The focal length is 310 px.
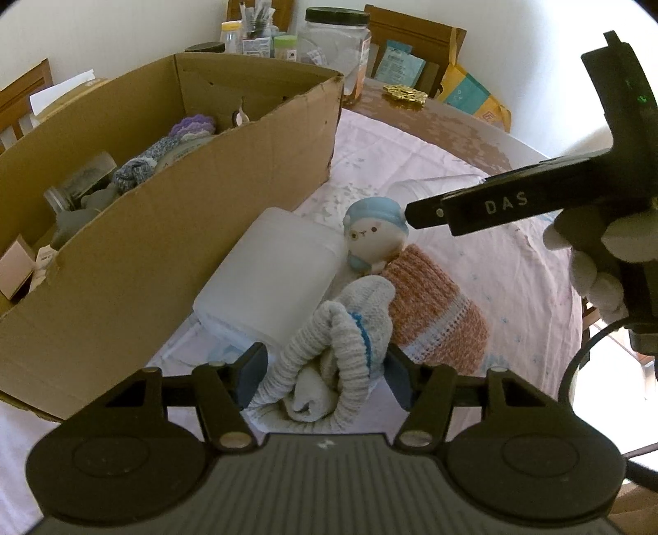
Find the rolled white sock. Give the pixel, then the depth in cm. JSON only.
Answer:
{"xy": [329, 362], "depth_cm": 12.0}

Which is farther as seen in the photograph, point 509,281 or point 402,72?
point 402,72

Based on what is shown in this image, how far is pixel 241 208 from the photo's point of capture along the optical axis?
0.556 ft

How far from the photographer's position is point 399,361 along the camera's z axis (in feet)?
0.357

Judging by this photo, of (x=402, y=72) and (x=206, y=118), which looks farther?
(x=402, y=72)

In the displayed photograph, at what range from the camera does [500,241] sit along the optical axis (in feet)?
0.807

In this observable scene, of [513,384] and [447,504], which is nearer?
[447,504]

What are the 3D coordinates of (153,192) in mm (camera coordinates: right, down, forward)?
(-69, -34, 105)

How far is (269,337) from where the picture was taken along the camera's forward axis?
0.474ft

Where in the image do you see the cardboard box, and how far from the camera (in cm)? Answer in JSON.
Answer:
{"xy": [173, 231], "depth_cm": 12.8}

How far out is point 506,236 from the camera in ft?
0.824

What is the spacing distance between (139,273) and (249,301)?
0.057 metres

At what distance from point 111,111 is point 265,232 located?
0.753 feet

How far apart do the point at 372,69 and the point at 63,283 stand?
1146 millimetres

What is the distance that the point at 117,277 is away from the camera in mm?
109

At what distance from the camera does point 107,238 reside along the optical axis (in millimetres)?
95

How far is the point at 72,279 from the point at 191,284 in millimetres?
80

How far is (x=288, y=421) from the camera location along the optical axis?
124mm

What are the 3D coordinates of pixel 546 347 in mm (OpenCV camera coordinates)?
(170, 55, 186)
